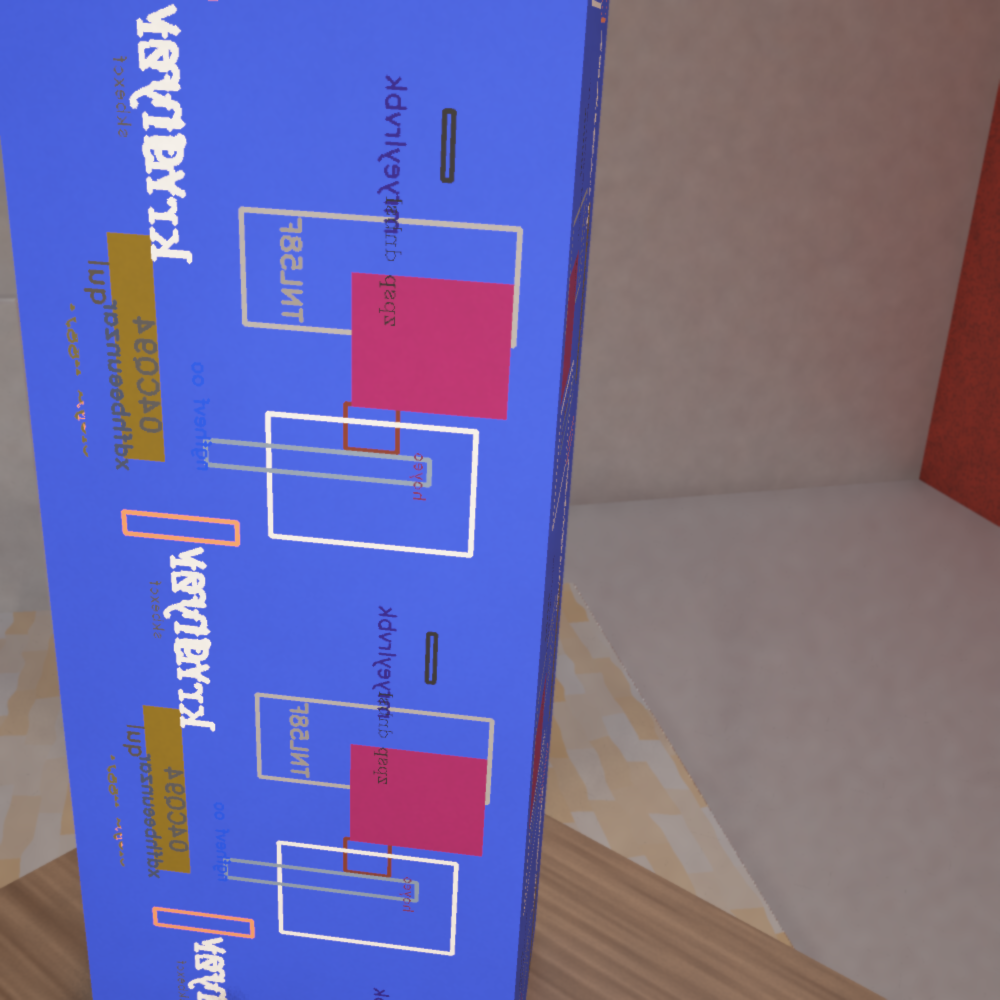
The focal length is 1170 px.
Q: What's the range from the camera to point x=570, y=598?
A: 1407 millimetres
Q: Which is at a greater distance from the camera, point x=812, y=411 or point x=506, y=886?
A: Point x=812, y=411
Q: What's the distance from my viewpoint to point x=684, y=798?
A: 1054 millimetres
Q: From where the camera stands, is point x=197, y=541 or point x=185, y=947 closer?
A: Point x=197, y=541
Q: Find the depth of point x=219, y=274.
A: 145 millimetres
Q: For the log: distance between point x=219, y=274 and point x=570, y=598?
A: 1276 millimetres
